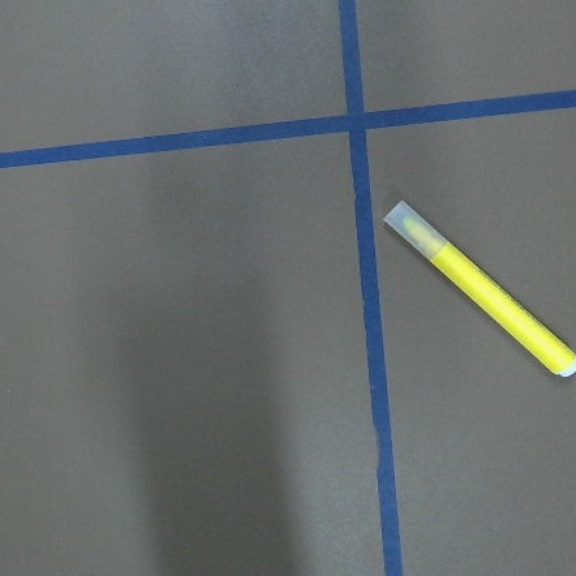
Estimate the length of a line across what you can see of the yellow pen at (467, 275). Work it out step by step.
True size ≈ 13.4 cm
Edge pixels: (392, 208), (573, 371)
Apparent size = √((573 - 392)² + (371 - 208)²) = 244 px
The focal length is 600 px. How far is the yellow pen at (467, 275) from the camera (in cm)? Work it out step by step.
Distance = focal length · true size / apparent size = 600 · 13.4 / 244 = 33.0 cm
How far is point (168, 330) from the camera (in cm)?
37.3
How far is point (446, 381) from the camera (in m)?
0.351
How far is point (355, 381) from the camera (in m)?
0.357
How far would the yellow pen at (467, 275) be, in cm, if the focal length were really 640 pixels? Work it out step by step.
Distance = focal length · true size / apparent size = 640 · 13.4 / 244 = 35.1 cm
